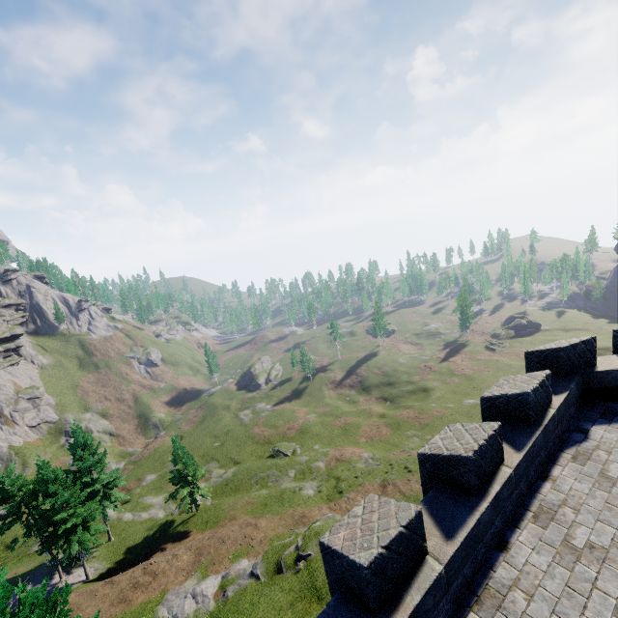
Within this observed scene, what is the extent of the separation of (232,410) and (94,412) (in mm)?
31863

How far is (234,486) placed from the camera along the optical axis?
147 ft

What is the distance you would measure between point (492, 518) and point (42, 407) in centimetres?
8645

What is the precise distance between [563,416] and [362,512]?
652 cm

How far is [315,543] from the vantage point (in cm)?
2450

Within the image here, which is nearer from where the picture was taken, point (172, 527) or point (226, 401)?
point (172, 527)

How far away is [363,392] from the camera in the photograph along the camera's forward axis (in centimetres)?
7438

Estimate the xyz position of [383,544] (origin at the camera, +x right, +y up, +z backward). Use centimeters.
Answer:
(109, -342, -450)

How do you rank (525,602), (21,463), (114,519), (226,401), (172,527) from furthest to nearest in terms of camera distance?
(226,401) > (21,463) > (114,519) > (172,527) > (525,602)

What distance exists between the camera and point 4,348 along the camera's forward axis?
219 ft

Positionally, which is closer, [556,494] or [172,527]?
[556,494]

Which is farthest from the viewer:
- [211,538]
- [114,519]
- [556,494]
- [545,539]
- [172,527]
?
[114,519]

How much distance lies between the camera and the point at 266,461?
162 feet

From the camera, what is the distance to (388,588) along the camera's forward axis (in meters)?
4.56

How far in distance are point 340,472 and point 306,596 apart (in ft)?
68.2

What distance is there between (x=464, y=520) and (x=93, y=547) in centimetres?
4646

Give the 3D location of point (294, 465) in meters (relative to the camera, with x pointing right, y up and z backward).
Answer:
(-2.21, -23.22, -45.72)

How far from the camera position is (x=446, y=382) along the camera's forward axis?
66438mm

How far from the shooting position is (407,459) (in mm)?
40938

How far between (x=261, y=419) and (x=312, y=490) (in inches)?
1188

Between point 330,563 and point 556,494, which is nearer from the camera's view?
point 330,563

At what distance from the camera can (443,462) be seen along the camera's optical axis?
630 centimetres

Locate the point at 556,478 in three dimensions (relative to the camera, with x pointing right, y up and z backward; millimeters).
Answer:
(5777, -3953, -7207)
